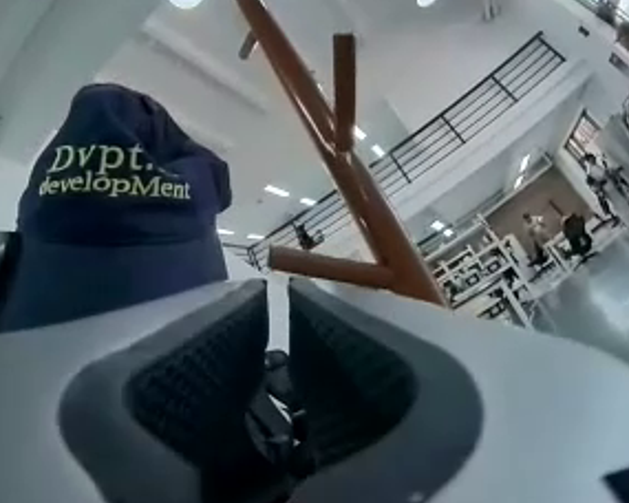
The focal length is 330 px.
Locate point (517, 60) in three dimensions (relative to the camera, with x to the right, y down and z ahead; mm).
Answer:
(4132, -3332, 5330)

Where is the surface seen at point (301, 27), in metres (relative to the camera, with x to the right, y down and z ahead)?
(-0.151, -3.730, 4.758)

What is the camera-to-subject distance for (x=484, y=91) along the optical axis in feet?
18.373

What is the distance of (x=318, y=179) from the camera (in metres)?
7.482

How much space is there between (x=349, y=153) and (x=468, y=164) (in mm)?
6340

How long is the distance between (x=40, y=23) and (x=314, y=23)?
485.7 centimetres

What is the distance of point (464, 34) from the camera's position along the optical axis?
5.482 meters

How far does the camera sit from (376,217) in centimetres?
27.5

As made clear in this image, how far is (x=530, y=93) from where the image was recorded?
5137mm

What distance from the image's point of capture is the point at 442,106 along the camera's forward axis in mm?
5929

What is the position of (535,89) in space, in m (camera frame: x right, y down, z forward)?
(4.134, -2.570, 5.082)

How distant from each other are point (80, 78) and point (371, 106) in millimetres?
5807

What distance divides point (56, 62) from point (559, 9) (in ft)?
22.654

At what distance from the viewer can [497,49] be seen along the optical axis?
5395 millimetres

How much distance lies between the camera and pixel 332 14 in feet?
15.440

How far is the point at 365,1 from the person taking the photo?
466.0 centimetres
